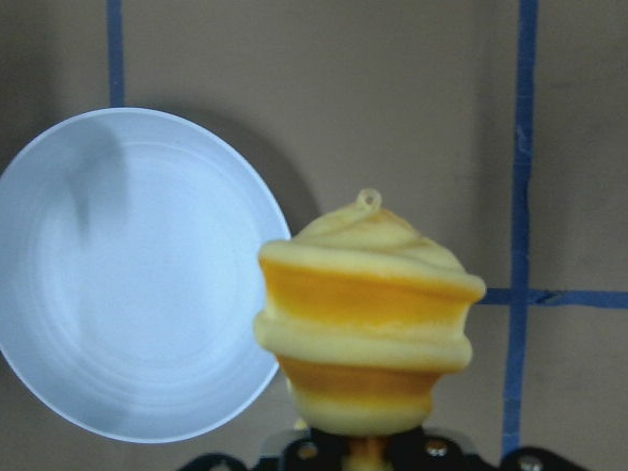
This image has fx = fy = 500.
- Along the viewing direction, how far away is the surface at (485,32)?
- About 27.6 cm.
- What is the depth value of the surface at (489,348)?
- Close to 29.6 cm.
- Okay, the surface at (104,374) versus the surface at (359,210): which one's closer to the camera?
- The surface at (359,210) is the nearer one.
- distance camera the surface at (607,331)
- I'd estimate 28.5 cm.
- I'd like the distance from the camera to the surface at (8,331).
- That's 31.4 cm.
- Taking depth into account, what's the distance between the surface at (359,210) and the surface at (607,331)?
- Roughly 22.5 cm in a straight line.
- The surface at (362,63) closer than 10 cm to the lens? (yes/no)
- No.
